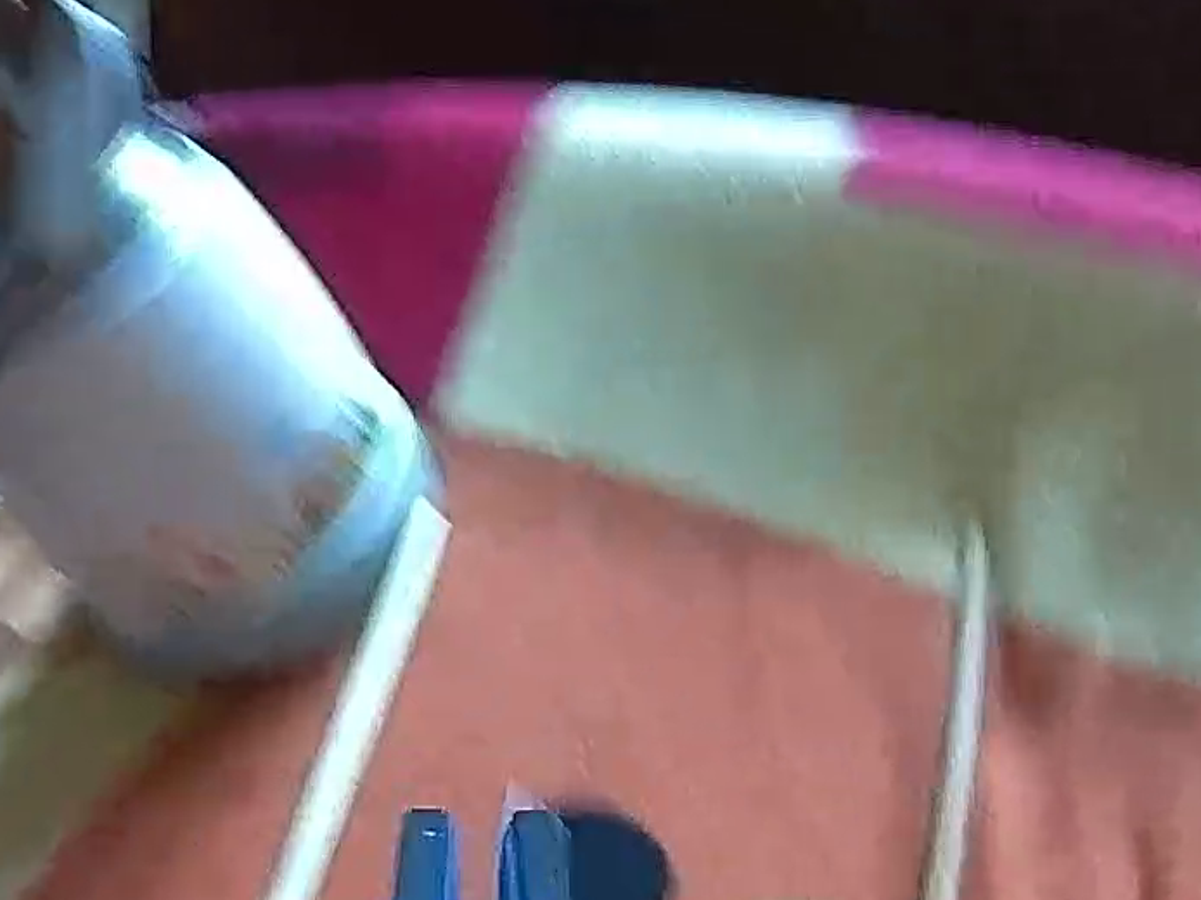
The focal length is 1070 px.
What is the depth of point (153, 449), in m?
0.23
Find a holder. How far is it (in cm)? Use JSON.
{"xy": [189, 421], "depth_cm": 22.6}
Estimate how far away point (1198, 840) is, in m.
0.16
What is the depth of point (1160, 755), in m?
0.17
